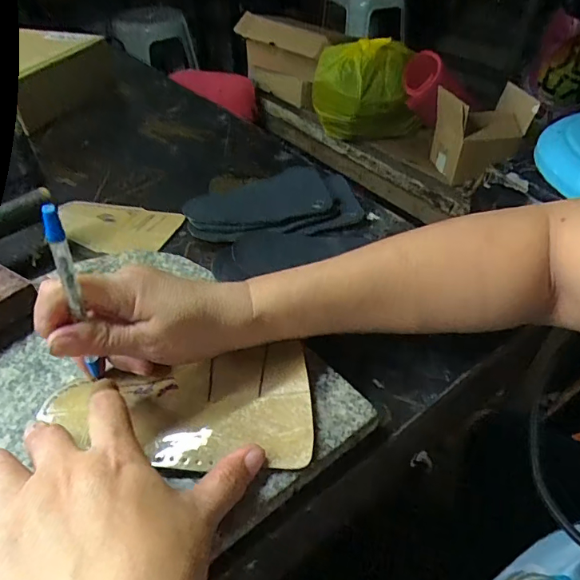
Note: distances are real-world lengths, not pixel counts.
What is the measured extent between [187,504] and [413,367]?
7.33 inches

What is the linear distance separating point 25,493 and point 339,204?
14.04 inches

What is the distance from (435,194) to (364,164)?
0.711 feet

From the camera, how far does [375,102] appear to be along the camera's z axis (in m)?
1.076

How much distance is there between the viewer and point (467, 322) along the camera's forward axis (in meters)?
0.308

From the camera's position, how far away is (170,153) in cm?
58.5

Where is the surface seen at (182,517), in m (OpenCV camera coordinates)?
(-0.047, 0.099, 0.203)

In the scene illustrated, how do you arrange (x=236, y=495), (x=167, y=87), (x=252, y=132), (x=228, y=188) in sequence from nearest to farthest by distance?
(x=236, y=495) → (x=228, y=188) → (x=252, y=132) → (x=167, y=87)

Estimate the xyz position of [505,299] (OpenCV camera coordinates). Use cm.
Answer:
(13.7, 0.6, 29.8)

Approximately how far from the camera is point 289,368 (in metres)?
0.307

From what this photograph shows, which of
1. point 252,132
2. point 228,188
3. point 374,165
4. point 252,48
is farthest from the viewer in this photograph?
point 252,48

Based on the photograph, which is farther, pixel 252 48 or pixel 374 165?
pixel 252 48

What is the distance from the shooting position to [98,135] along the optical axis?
634 millimetres

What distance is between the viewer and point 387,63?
1.066 metres

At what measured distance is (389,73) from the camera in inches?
42.48

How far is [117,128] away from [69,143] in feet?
0.222

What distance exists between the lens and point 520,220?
0.983 ft

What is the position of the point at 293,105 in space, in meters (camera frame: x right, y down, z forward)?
(0.010, -0.535, 1.350)

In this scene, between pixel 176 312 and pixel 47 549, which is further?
pixel 176 312

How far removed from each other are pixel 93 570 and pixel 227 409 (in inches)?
5.06

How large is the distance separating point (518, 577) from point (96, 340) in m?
0.302

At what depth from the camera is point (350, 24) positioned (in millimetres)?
2156

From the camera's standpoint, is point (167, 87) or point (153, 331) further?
point (167, 87)
